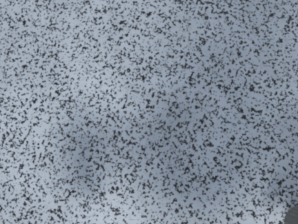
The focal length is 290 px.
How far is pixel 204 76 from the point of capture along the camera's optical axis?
21.7 cm

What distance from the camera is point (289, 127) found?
0.657 feet

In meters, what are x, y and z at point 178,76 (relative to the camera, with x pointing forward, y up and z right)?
(0.220, 0.027, 0.023)

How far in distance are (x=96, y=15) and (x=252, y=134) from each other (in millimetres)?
152

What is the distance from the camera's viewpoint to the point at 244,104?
0.21 meters

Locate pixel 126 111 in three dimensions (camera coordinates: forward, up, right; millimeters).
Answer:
(219, 0, -16)

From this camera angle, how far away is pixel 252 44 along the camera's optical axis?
217 mm

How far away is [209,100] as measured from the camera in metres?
0.21

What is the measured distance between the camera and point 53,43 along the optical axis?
0.24 m

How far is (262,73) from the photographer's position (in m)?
0.21

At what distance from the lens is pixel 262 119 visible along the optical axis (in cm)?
20.4

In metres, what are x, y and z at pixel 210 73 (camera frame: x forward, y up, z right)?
(0.217, 0.028, 0.046)

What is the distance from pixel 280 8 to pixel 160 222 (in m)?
0.18

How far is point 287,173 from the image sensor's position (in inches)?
7.63
